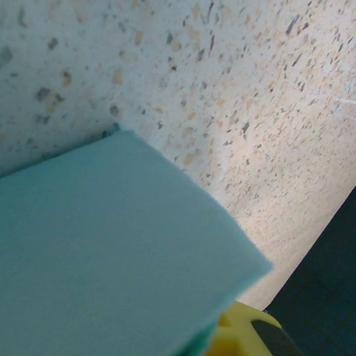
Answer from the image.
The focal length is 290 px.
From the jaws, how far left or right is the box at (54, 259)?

1.4 centimeters left

